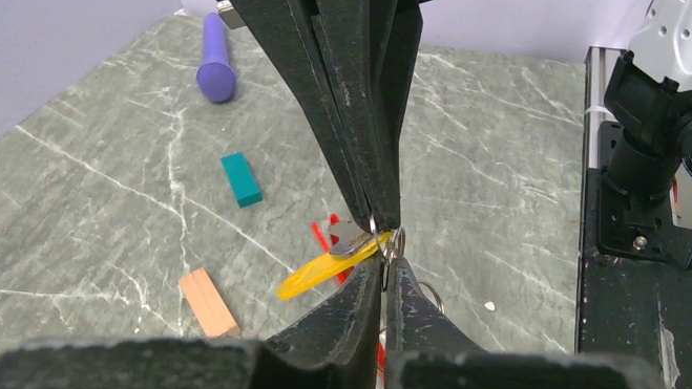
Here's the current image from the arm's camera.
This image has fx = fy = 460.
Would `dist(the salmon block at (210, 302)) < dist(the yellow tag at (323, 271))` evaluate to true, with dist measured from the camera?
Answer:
No.
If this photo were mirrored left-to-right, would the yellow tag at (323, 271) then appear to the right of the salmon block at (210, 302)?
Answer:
No.
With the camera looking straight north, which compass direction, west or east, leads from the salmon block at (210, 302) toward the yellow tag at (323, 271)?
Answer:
East.
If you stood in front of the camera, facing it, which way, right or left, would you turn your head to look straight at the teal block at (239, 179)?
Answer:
Right.
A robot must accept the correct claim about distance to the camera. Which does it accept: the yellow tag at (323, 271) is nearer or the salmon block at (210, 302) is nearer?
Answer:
The yellow tag is nearer.
